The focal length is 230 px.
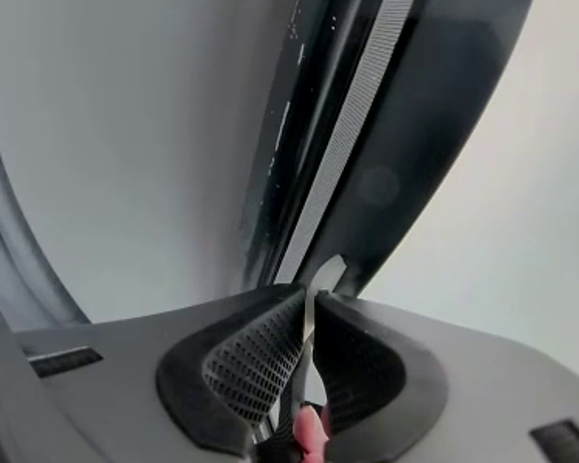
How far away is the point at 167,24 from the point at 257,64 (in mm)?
85

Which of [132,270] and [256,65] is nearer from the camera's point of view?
[256,65]

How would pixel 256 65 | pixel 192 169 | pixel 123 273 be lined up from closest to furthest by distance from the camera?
pixel 256 65, pixel 192 169, pixel 123 273

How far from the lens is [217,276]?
0.408 meters

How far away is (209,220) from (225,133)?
12.6 cm

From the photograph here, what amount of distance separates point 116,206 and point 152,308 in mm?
263

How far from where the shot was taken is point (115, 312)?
1.338 feet

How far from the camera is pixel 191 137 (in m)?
0.212

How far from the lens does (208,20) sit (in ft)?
0.441

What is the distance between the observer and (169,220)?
0.285m

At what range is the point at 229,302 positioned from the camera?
0.298ft

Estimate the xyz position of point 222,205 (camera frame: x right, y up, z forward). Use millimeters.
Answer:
(-85, 31, 292)

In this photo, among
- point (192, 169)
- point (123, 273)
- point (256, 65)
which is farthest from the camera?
point (123, 273)

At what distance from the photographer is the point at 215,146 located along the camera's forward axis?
8.96 inches

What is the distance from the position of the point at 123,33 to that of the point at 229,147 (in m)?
0.147

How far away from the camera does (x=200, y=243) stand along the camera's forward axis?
33.5 centimetres

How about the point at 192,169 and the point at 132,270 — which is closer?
the point at 192,169

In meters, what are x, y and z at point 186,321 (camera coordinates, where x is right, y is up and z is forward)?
(-0.032, -0.030, 0.074)

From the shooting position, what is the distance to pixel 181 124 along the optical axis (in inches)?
7.83

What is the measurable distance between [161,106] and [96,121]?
0.065 metres

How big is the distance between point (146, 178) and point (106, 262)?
0.168 m

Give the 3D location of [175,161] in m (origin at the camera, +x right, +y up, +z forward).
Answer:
(-0.121, 0.067, 0.227)

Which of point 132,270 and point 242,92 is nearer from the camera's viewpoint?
point 242,92
